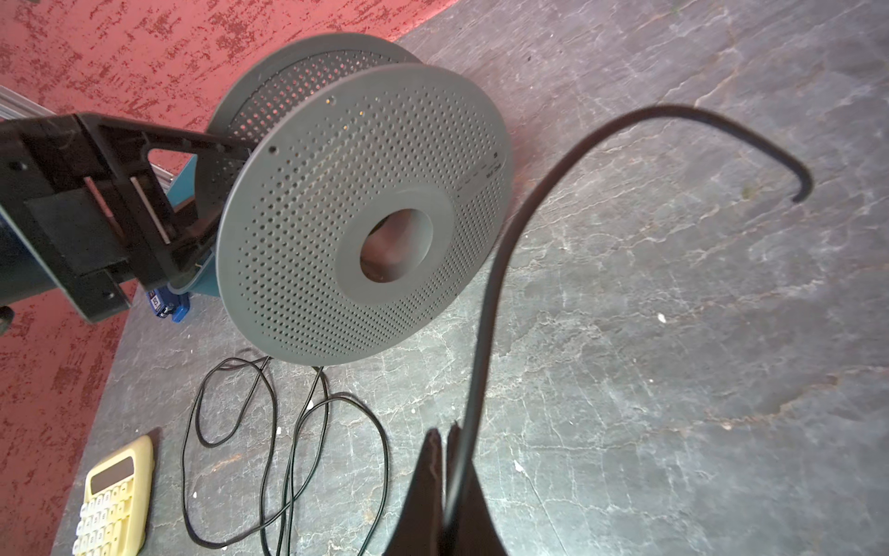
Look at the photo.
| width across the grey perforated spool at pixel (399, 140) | 18.7 cm |
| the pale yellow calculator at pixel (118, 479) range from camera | 40.9 cm |
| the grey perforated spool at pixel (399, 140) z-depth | 17.3 cm |
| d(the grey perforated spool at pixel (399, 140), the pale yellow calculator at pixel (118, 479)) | 56.5 cm |
